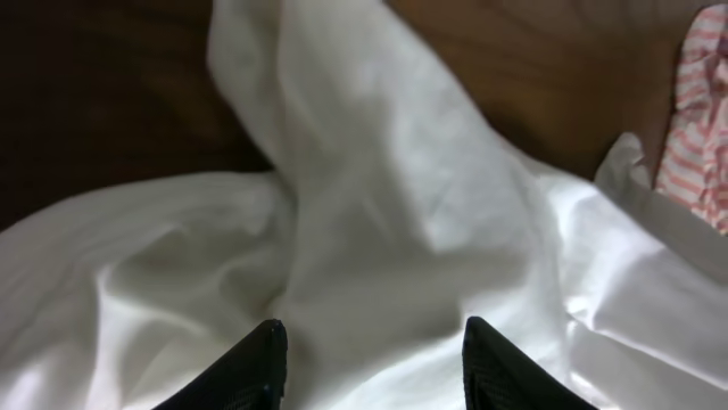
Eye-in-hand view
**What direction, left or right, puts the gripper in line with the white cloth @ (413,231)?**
Right

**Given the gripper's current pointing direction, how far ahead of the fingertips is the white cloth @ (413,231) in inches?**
Approximately 0.8 in

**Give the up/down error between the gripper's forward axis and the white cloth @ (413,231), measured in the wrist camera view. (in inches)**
Up: 0.8 in

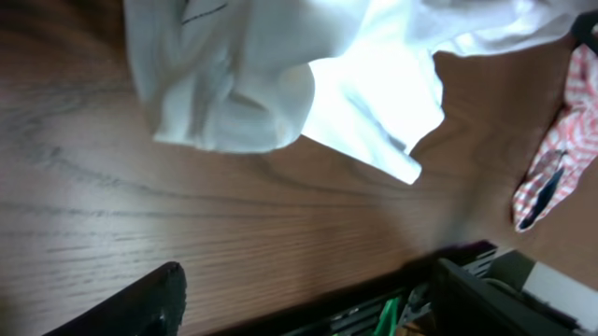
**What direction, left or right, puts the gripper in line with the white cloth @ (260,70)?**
Left

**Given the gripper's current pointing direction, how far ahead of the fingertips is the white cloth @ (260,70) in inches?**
Approximately 1.8 in

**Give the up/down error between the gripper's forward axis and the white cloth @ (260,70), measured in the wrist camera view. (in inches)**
Up: 2.2 in

